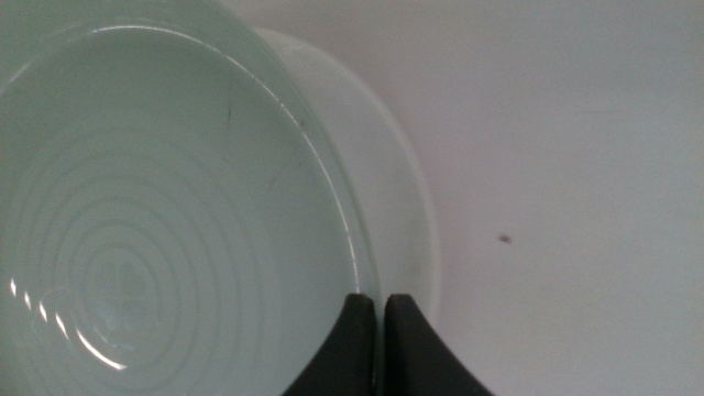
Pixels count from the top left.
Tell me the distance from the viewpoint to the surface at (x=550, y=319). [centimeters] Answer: 19.0
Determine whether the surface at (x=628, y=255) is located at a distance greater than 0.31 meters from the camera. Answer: no
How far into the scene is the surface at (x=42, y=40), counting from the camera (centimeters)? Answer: 15.4
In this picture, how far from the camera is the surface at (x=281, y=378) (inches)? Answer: 5.7
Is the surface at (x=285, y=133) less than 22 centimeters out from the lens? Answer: yes
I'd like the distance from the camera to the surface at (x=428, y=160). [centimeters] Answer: 20.6
